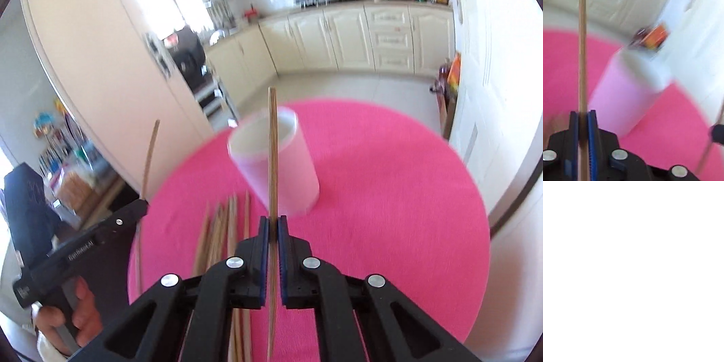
Question: I want to know how far the surface at x=662, y=163 is from the camera. (Unit: centimeters)
Answer: ~28.3 cm

Question: Compute the depth of the wooden chopstick near x=582, y=59 in camera coordinates. (Unit: centimeters)
Answer: ~13.4 cm

Question: I'm wondering how far the wooden chopstick near x=582, y=59 is from the surface at x=662, y=163. (Unit: centimeters)
Answer: ~21.7 cm

Question: How far off is the surface at x=563, y=156 from whoever took this picture? (Unit: centimeters)
Answer: ~7.6 cm

